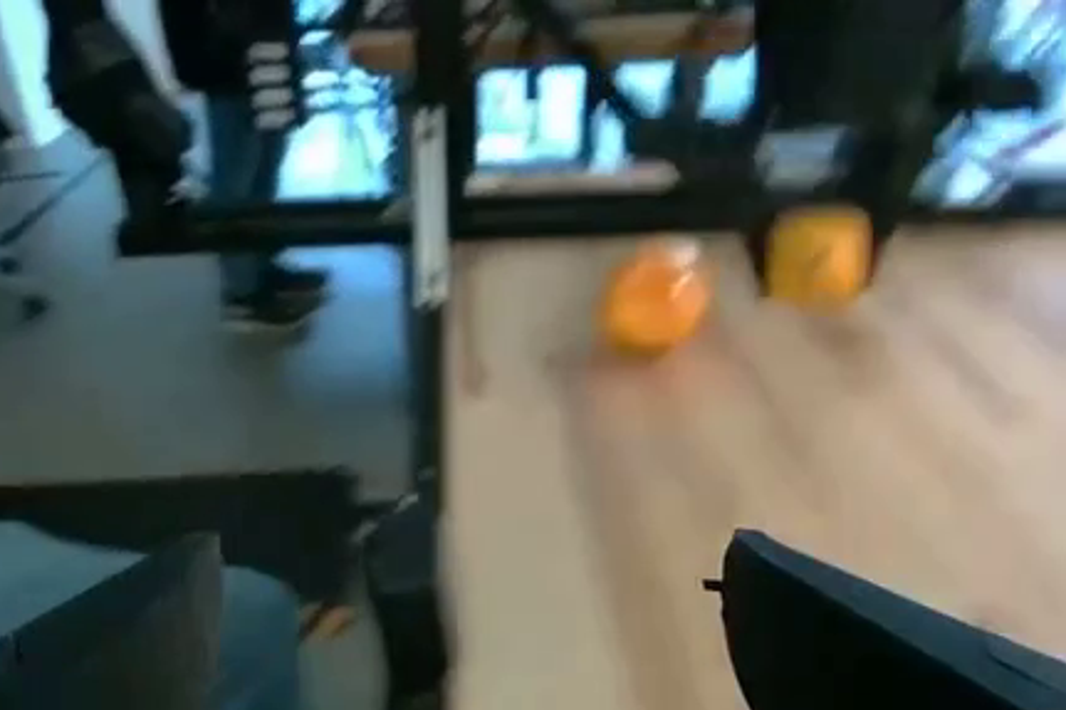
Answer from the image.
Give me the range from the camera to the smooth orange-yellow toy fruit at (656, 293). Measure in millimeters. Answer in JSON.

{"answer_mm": 498}

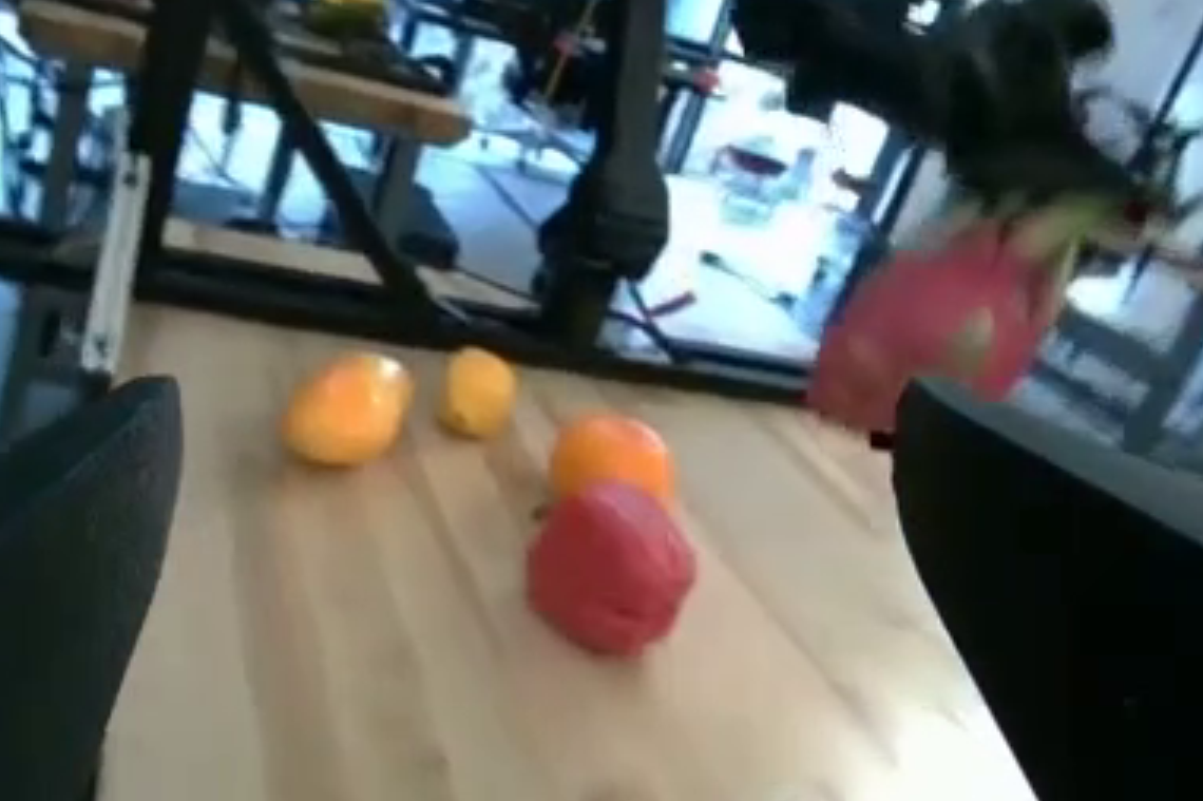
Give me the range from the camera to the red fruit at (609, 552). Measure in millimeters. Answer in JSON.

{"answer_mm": 514}

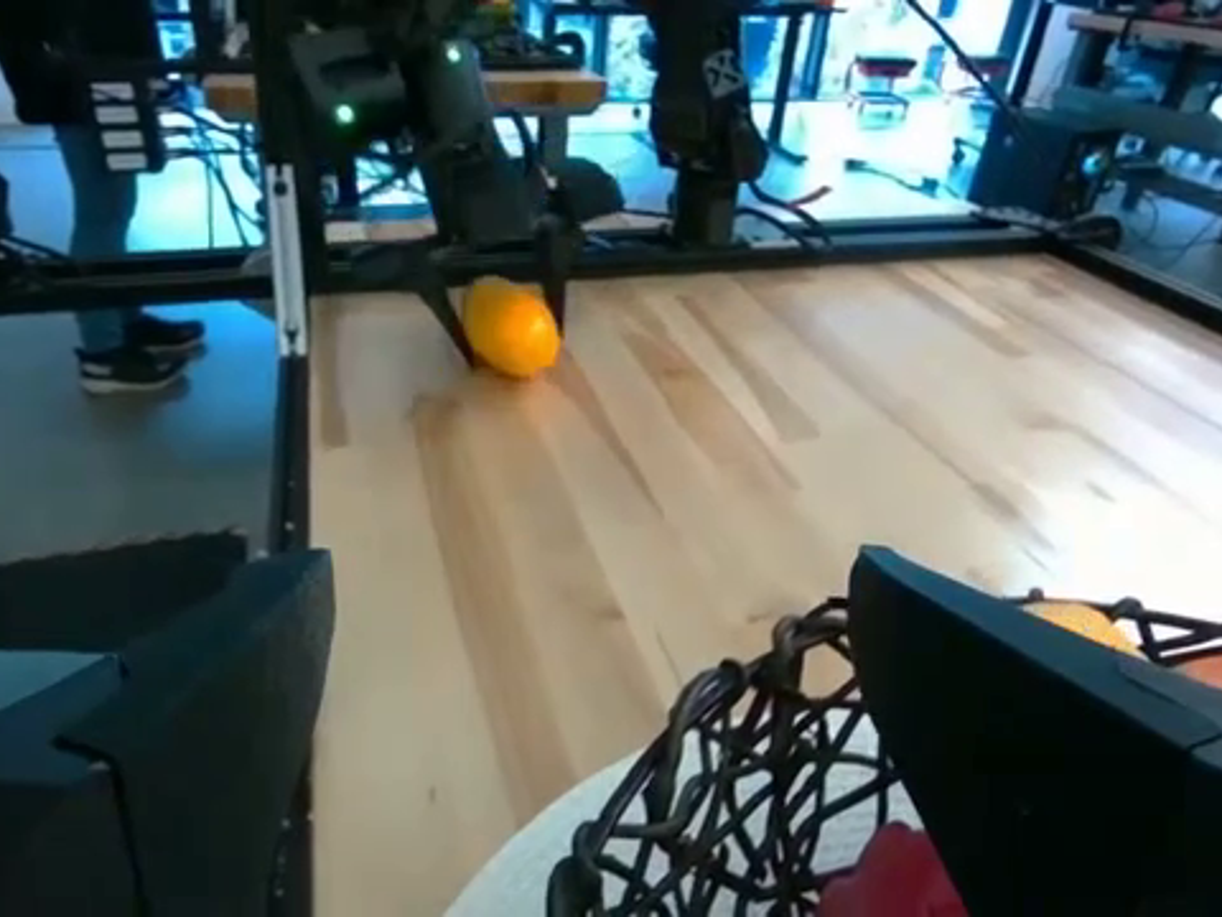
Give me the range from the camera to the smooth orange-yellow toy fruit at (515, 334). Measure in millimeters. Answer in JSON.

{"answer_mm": 560}

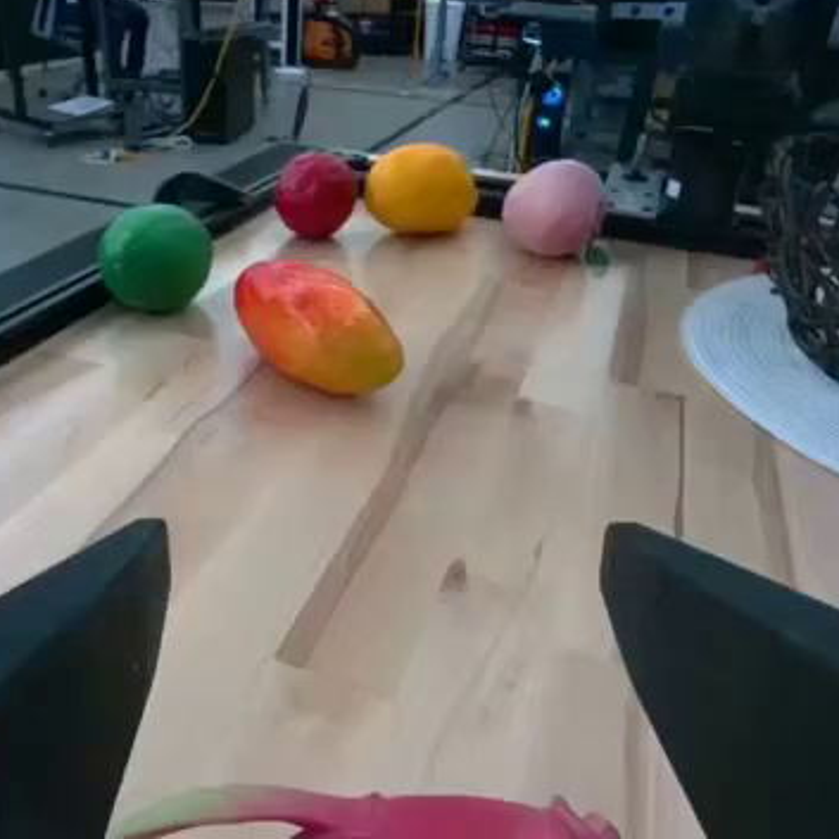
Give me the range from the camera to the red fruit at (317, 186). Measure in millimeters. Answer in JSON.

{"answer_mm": 605}

